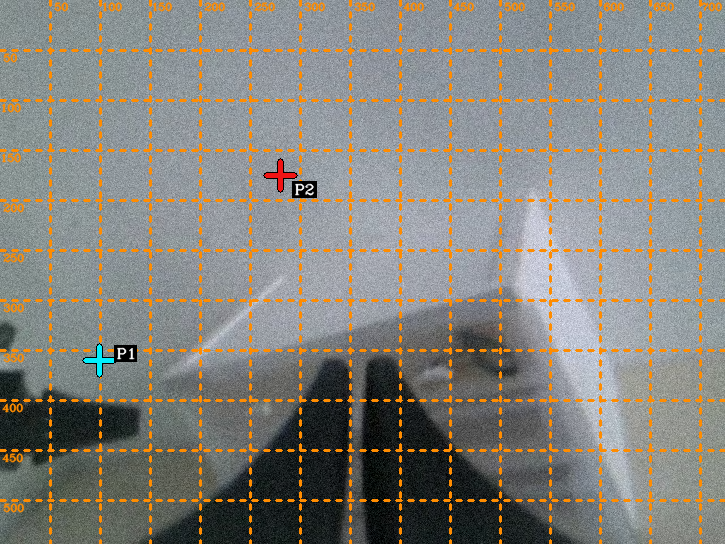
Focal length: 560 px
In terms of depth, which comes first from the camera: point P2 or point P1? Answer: Point P2
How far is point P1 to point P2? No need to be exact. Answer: 49 centimetres
